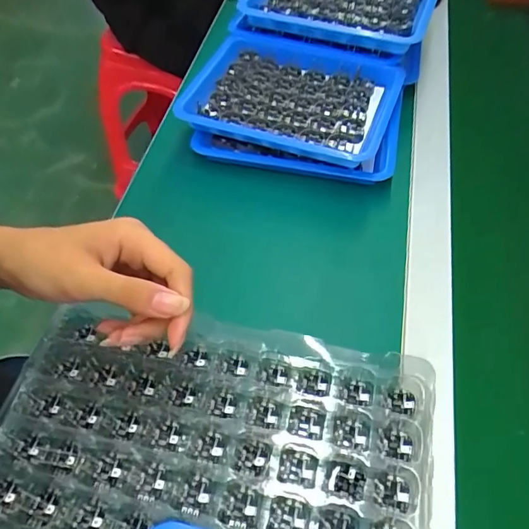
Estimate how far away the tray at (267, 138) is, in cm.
54.4
